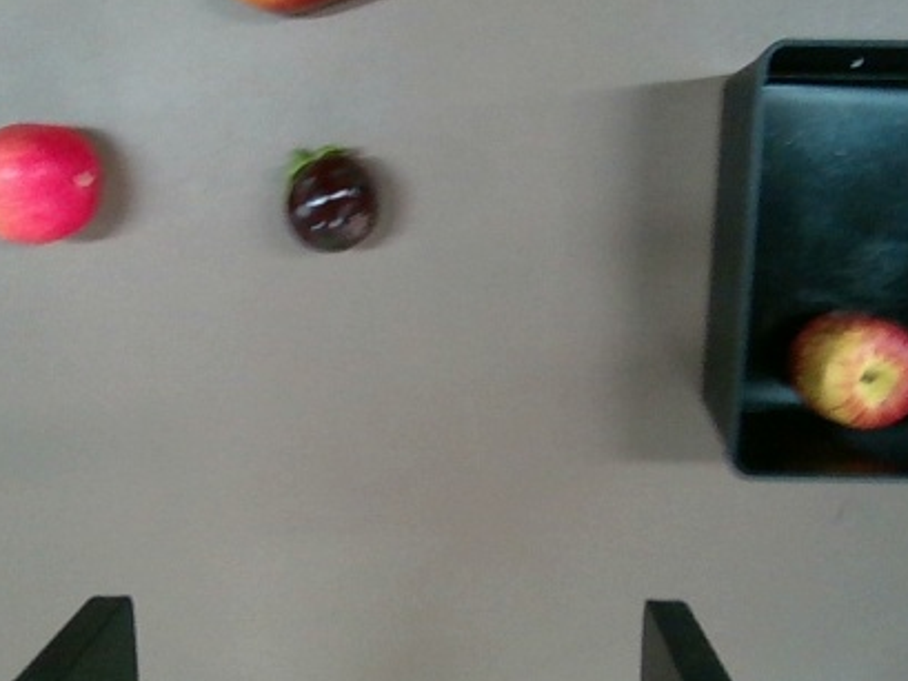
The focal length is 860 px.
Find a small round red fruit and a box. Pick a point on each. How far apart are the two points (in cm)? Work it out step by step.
Small round red fruit: pixel (32, 178), depth: about 51.2 cm
Box: pixel (862, 194), depth: about 55.4 cm
Difference in the image plane: about 51.7 cm
Depth difference = 55.4 - 51.2 = 4.2 cm
Straight-line distance = sqrt(difference in the image plane^2 + depth difference^2) = sqrt(51.7^2 + 4.2^2) = 51.9 cm
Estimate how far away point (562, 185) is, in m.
0.562
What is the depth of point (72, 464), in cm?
62.1
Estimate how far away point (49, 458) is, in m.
0.621
